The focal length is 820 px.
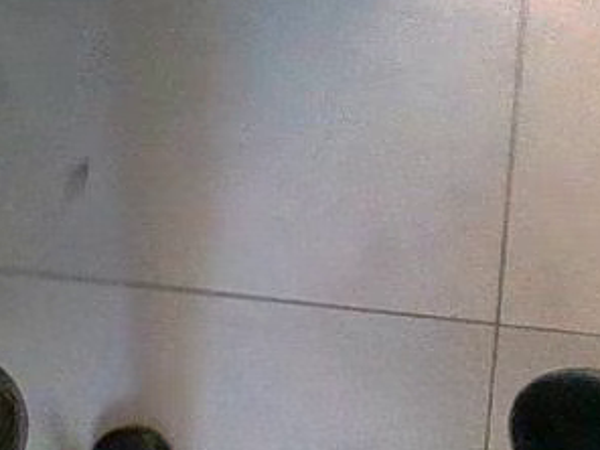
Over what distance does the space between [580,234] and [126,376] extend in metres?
0.361

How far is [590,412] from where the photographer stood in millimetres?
90

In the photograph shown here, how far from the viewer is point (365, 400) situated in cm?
61.5

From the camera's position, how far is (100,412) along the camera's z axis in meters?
0.591

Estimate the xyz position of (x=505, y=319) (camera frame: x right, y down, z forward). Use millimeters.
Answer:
(154, 73, 637)

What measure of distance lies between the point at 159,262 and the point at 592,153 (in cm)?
34.1

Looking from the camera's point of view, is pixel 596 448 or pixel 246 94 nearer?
pixel 596 448

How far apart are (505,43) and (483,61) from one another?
0.022 m

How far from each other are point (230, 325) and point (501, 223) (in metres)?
0.221

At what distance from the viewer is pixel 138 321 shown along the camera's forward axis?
602 millimetres

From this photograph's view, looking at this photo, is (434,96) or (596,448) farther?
(434,96)

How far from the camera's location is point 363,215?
2.084 feet

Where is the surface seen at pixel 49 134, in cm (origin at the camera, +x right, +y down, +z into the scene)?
(-18.9, -6.8, 61.1)

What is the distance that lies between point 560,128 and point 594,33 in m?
0.079

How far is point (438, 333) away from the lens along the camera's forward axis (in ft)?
2.058

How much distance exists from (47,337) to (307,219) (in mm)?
215

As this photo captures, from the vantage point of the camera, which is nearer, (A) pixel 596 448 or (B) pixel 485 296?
(A) pixel 596 448

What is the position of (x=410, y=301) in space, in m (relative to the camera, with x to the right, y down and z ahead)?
(0.082, 0.059, 0.631)

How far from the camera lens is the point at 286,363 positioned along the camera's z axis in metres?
0.612

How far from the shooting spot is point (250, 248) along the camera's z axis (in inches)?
24.43

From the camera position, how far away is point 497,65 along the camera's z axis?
2.175 ft
